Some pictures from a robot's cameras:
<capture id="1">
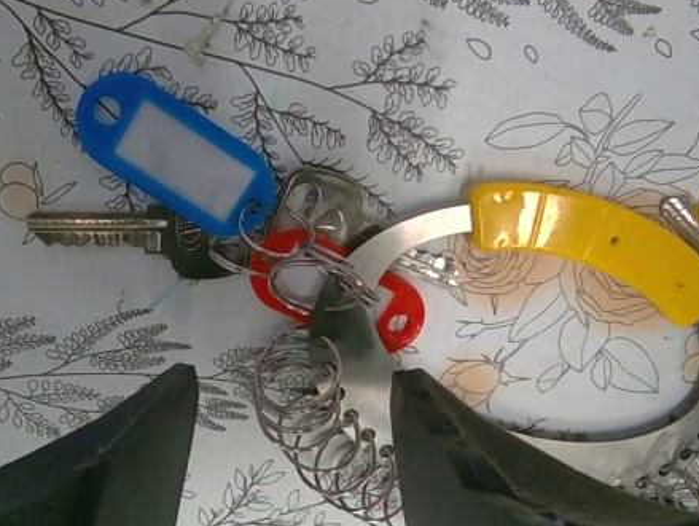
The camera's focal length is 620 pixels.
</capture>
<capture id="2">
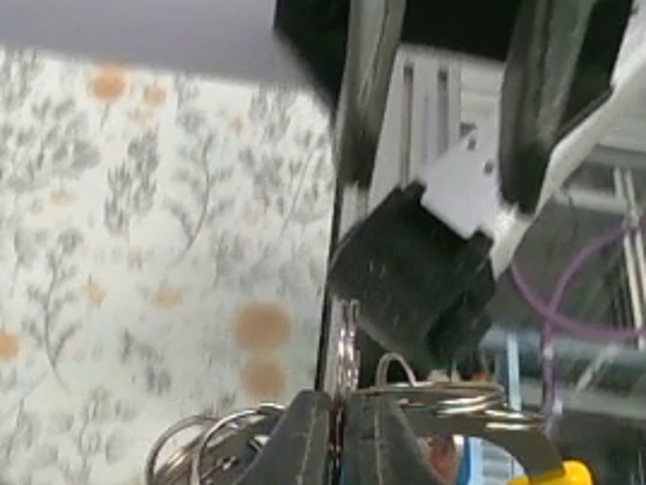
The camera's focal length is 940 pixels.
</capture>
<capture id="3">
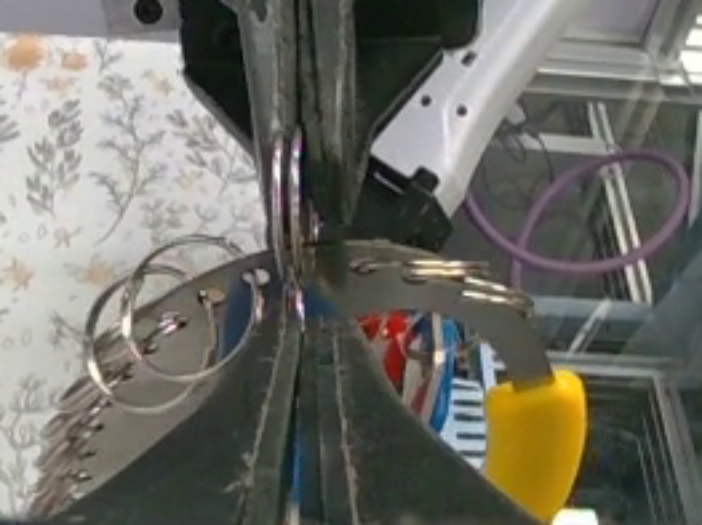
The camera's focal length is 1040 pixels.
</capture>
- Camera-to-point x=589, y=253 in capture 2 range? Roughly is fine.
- Depth: 28 inches.
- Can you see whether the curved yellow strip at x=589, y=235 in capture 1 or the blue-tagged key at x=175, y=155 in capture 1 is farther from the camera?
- The curved yellow strip, I'd say.
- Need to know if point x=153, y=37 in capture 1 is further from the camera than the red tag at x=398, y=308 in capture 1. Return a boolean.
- false
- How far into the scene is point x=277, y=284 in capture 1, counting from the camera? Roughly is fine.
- Approximately 6 inches.
